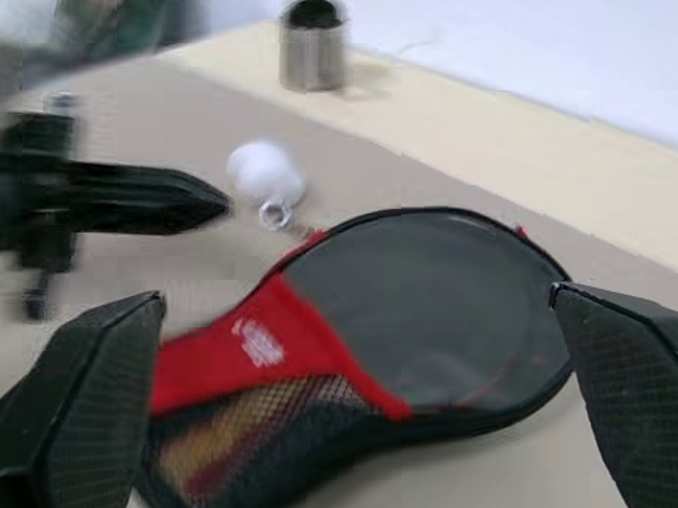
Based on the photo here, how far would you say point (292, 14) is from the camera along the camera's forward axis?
0.659m

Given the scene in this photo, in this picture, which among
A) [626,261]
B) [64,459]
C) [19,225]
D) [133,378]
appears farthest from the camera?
[626,261]

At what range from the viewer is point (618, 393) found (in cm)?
8.7

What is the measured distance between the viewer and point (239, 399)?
0.282 m

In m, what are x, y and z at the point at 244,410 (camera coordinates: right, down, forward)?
(-0.045, 0.075, 0.277)

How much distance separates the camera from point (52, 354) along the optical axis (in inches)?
2.83

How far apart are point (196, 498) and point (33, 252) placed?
134 mm

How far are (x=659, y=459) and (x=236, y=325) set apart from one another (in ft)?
0.835

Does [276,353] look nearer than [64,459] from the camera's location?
No

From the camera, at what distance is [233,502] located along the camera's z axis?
0.247m

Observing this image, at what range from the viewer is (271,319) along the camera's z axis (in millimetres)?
316

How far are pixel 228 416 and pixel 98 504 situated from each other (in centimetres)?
21.0

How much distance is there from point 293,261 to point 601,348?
0.276 metres

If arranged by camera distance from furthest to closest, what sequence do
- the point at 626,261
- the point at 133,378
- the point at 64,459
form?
the point at 626,261 → the point at 133,378 → the point at 64,459

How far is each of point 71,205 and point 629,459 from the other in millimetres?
250

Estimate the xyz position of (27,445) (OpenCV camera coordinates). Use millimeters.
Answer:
(-33, 20, 59)

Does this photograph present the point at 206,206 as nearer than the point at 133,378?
No

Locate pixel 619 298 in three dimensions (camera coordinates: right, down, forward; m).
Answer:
(0.043, 0.007, 0.092)

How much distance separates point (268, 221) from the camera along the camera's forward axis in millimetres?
437

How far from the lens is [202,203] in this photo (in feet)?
1.016

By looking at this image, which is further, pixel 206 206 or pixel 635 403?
pixel 206 206

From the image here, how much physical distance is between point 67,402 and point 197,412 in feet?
0.732

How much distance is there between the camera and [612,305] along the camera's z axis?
0.090 m
